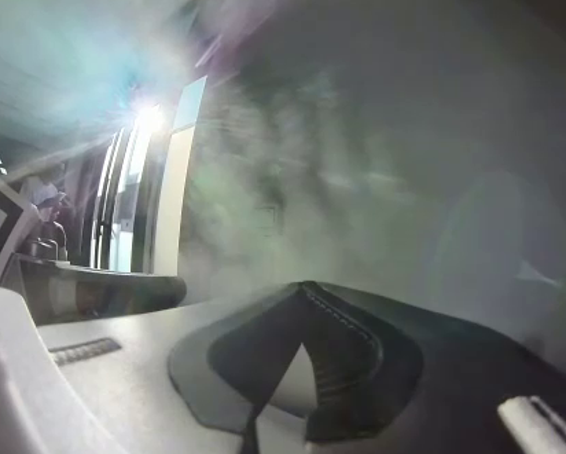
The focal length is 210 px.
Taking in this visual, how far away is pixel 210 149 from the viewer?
0.714m

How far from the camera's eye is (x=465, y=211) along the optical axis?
0.354 metres

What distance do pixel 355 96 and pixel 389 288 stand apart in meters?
0.494

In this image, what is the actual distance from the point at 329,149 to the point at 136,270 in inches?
63.77

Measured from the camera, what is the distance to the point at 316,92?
51.9 cm

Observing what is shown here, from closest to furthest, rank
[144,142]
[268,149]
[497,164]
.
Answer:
[497,164] → [268,149] → [144,142]

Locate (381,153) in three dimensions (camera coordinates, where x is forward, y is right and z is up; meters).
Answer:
(0.446, 0.239, 0.173)

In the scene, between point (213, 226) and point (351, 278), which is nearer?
point (351, 278)

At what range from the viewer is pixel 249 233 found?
624mm

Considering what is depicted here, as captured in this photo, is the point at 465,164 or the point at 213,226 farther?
the point at 213,226

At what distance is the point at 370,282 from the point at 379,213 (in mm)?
160

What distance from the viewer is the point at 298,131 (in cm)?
55.0

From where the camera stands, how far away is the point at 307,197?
53.9 cm

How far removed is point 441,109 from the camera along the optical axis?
36.1 cm

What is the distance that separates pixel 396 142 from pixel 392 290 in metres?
0.348

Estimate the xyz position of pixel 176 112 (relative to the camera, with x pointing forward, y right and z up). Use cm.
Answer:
(146.1, -91.1, 90.4)

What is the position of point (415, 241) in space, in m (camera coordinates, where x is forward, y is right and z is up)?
(0.408, 0.288, -0.042)

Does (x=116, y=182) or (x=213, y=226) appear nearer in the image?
(x=213, y=226)

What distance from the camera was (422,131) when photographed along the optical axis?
0.392 metres

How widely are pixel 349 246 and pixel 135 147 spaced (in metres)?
2.177

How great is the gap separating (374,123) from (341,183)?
180mm

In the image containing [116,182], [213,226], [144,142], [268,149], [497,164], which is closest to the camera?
[497,164]

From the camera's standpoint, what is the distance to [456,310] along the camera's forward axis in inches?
14.04
